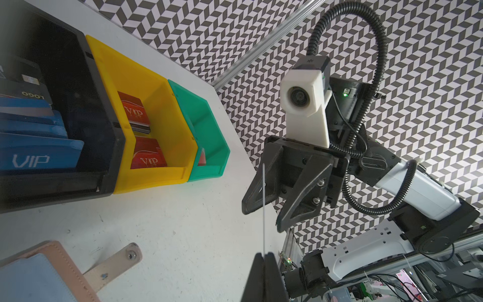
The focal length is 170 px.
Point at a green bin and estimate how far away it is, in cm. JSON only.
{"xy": [209, 122], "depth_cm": 43.6}
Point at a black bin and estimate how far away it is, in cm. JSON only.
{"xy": [105, 110], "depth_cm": 18.9}
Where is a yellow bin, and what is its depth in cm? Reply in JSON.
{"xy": [167, 122], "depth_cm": 31.8}
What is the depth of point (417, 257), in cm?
33.1
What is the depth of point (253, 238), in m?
0.495
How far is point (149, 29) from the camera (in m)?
0.467
